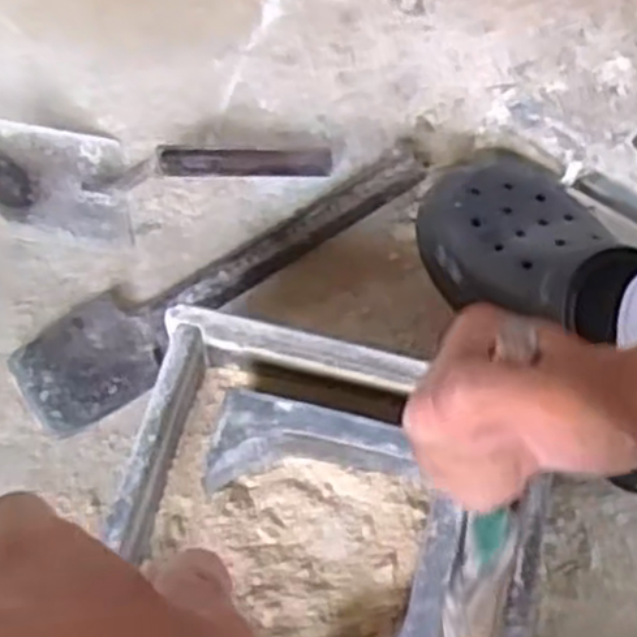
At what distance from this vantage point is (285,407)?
0.558 metres

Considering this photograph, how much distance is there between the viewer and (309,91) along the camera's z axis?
0.819 m

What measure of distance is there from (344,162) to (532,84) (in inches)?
7.13

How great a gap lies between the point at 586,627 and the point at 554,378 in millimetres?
344

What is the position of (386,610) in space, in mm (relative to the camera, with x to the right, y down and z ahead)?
(38, 161, 549)

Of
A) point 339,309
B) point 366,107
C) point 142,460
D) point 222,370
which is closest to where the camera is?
point 142,460

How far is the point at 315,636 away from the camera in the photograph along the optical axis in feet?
1.788

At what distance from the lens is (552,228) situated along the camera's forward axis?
67.7cm

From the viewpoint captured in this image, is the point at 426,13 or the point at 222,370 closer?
the point at 222,370

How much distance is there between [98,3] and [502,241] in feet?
1.390

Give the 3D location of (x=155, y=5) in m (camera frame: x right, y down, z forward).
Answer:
(-0.142, -0.273, 0.854)

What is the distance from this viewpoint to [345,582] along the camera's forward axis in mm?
561

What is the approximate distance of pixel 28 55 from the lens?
816mm

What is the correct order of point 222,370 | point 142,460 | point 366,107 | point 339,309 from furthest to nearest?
1. point 366,107
2. point 339,309
3. point 222,370
4. point 142,460

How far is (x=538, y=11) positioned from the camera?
85.8 centimetres

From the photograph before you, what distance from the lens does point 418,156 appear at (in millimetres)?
792

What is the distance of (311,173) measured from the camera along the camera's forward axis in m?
0.768

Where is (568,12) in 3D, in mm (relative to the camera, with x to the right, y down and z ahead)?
(221, -270, 857)

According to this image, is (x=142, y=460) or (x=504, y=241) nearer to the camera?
(x=142, y=460)

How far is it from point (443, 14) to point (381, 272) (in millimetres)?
264

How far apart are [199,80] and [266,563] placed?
1.407 feet

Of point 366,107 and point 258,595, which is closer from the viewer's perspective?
point 258,595

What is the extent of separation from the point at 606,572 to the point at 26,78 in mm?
587
